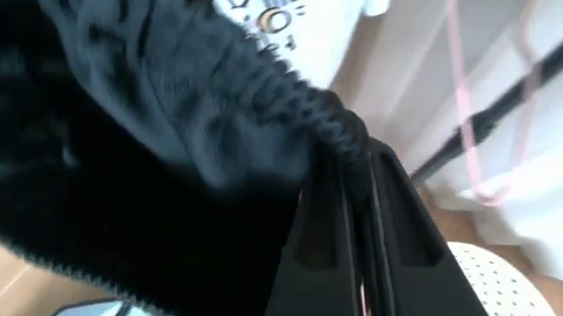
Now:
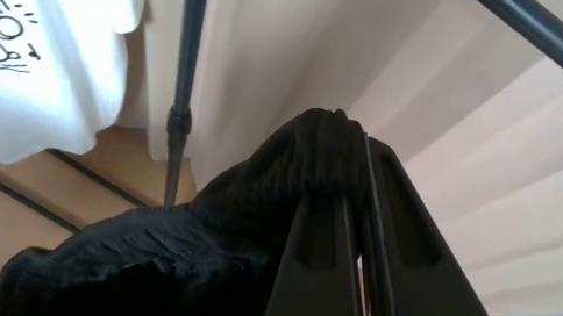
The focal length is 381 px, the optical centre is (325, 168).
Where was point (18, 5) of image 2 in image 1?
out of view
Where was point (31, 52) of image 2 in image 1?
[288, 43]
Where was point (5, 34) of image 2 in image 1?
[272, 28]
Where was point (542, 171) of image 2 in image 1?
out of view
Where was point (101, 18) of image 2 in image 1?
[355, 5]
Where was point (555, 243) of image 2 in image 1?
out of view
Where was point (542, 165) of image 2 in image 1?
out of view
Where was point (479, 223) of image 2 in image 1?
out of view
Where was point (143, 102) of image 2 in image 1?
[351, 85]
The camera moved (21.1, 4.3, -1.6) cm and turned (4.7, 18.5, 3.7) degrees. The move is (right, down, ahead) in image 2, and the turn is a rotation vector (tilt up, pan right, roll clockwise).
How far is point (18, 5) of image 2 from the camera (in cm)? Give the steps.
In image 1: out of view, so can't triangulate
Depth by eye ≈ 54.7 cm
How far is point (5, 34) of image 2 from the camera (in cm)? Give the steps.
In image 1: (272, 28)
Lens distortion: too large to triangulate
Depth by eye ≈ 58.4 cm
